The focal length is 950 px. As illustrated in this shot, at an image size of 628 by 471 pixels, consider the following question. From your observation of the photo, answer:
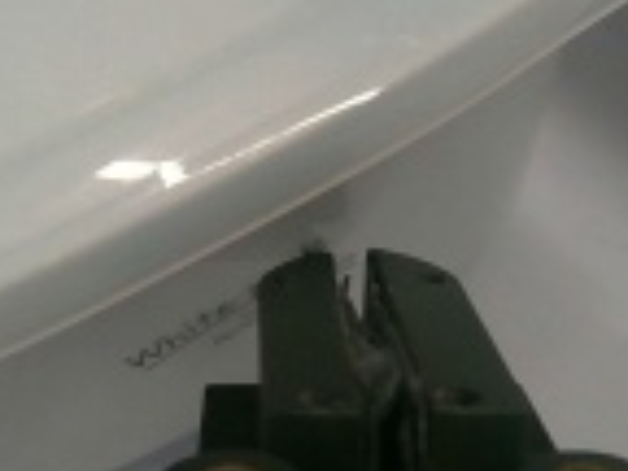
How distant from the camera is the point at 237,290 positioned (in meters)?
0.096

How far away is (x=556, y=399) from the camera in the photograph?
13.7 centimetres

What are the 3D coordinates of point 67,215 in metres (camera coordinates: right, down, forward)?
(-0.020, -0.002, 0.075)

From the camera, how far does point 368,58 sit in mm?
82

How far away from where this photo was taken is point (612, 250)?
5.81 inches

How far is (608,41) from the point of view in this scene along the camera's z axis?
0.167 metres

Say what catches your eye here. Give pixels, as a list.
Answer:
- container (2, 37)

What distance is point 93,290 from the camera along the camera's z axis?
75mm

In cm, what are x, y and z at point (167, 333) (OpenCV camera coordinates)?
(-1.5, 1.0, 9.5)

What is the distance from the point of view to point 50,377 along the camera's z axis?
0.090 metres

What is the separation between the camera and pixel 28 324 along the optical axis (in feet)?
0.243
